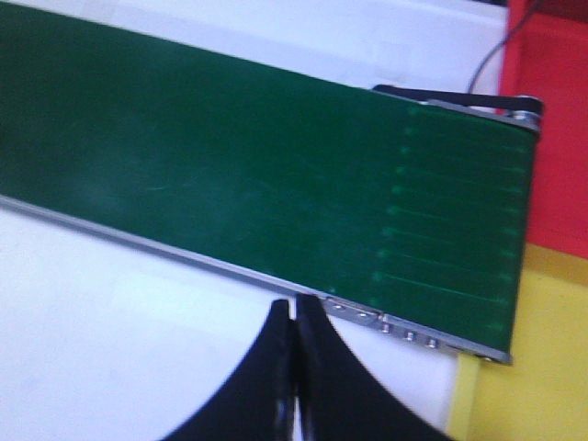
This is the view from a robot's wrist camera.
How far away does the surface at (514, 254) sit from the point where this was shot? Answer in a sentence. It's about 284 mm away.
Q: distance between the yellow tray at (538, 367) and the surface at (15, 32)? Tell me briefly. Around 457 mm, point to point.
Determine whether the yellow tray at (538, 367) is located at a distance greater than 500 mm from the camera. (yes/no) No.
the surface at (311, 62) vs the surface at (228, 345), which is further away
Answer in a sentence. The farther one is the surface at (311, 62).
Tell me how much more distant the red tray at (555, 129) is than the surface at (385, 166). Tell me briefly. 81 mm, approximately.
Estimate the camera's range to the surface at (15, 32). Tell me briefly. Roughly 342 mm.
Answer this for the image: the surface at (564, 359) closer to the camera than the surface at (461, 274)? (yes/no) No.
